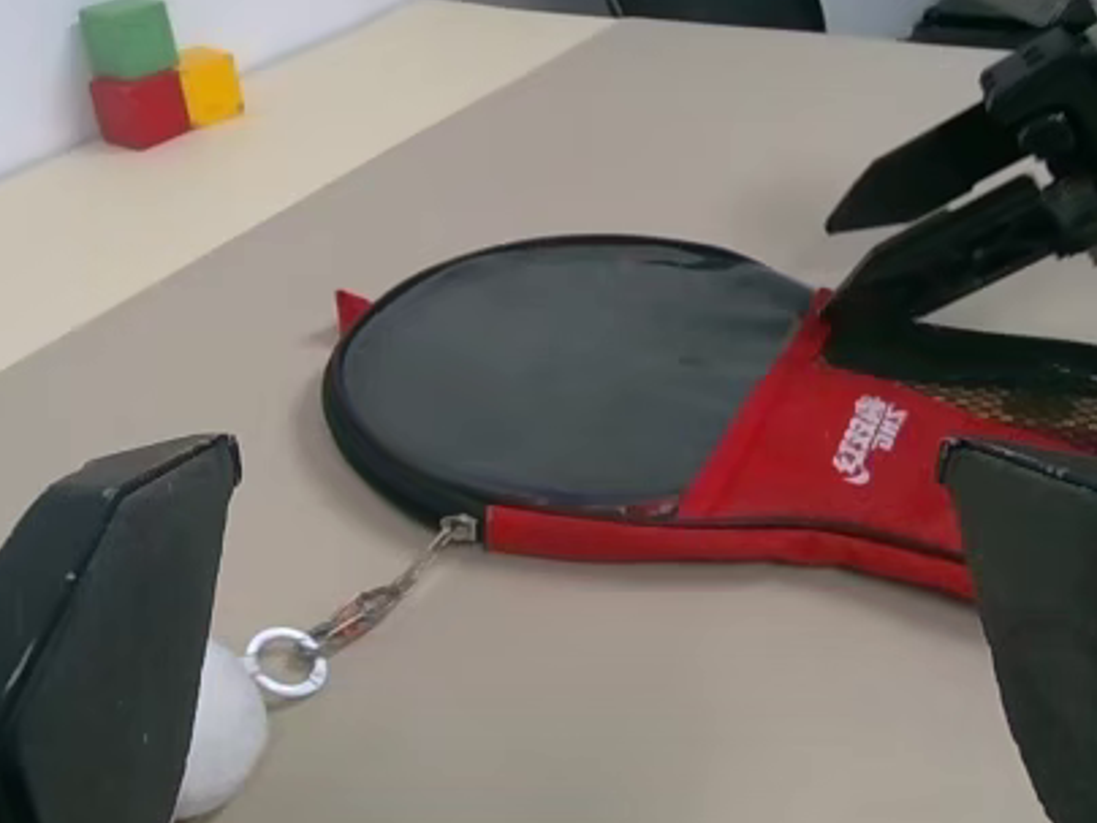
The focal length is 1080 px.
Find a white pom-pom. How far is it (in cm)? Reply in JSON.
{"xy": [229, 726], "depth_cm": 23.5}
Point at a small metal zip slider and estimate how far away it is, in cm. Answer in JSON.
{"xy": [357, 617], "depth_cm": 28.3}
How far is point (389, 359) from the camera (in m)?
0.385
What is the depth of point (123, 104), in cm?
64.8
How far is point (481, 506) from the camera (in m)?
0.308
